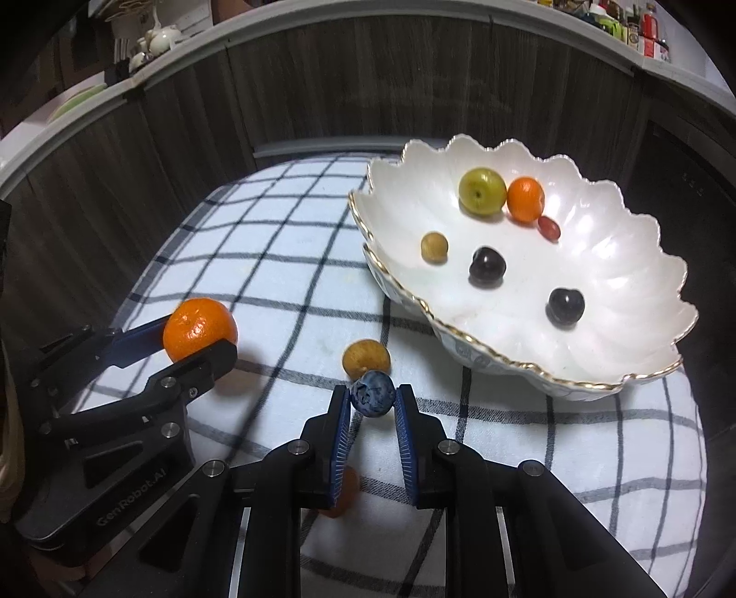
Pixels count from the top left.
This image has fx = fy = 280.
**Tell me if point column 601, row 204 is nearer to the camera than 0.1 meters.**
No

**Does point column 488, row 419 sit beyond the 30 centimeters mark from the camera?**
No

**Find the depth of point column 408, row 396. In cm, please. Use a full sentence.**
Looking through the camera, point column 408, row 396 is about 10.7 centimeters away.

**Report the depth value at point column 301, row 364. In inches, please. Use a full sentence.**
Point column 301, row 364 sits 7.0 inches from the camera.

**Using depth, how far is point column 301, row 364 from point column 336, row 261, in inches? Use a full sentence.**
The distance from point column 301, row 364 to point column 336, row 261 is 3.8 inches.

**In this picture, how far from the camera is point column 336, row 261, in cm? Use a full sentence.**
Point column 336, row 261 is at a depth of 23.3 centimeters.

